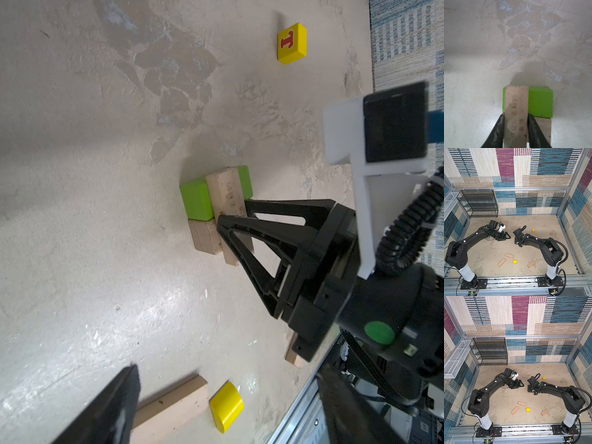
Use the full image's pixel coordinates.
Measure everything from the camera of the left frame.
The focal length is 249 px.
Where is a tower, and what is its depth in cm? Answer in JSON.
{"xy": [227, 187], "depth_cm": 20.0}
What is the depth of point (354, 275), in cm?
13.1
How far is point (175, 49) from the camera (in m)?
0.21
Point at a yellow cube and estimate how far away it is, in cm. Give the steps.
Pixel: (291, 43)
Endpoints: (277, 43), (307, 43)
Size in the image = 307 - 277 = 30 px
Actual size ≈ 3.5 cm
Distance from the camera = focal length · actual size / size in the image = 249 · 3.5 / 30 = 29.1 cm
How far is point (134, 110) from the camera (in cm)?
19.1
